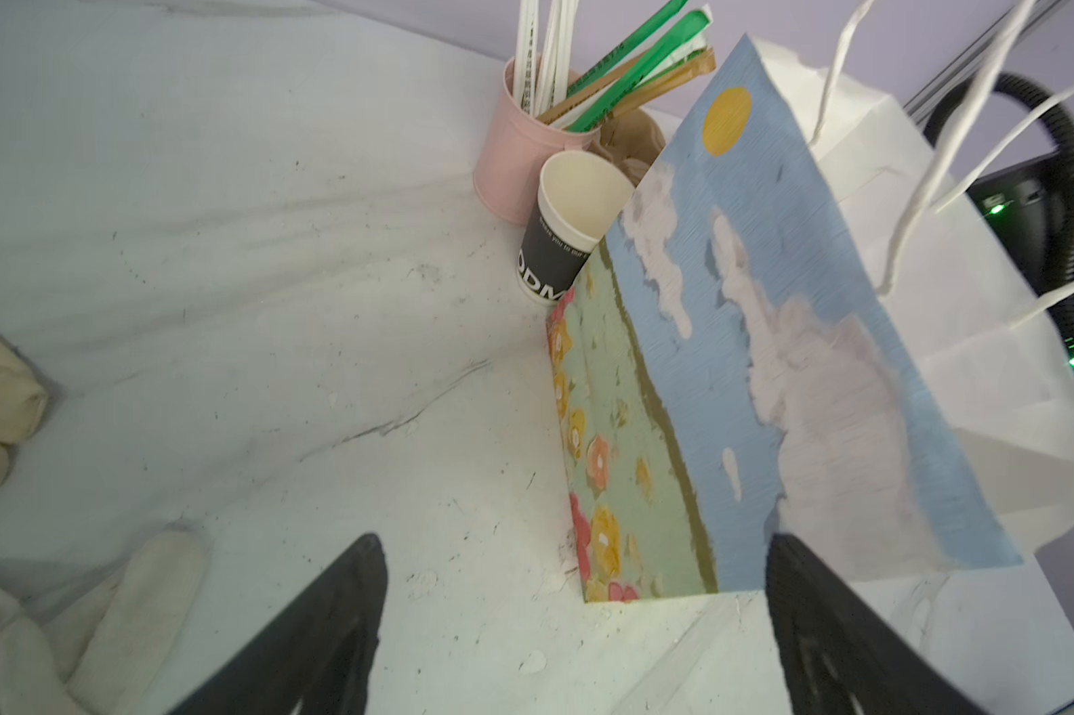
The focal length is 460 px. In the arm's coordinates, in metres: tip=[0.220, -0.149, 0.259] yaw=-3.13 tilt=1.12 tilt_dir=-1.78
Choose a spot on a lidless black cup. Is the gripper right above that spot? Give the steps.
Lidless black cup: at (564, 233)
Where the gripper would land: (413, 620)
Gap right in the picture ~ 0.050 m
Gap up in the picture ~ 0.220 m
Picture right, in the arm's axes = (cos(yaw), sin(yaw)) = (cos(-3.13), sin(-3.13)) = (-1.000, -0.012)
Picture up, in the arm's axes = (-sin(yaw), cos(yaw)) = (0.012, -1.000)
Move = gap right * picture right + gap up * picture up = 0.050 * (-1.000, -0.012) + 0.220 * (0.012, -1.000) = (-0.047, -0.221) m
Target = tip + move = (0.220, -0.149) + (-0.047, -0.221) = (0.173, -0.370) m
Length of the move = sqrt((-0.047)**2 + (-0.221)**2) = 0.226 m
Lined up (within 0.02 m)? 0.226 >= 0.02, so no
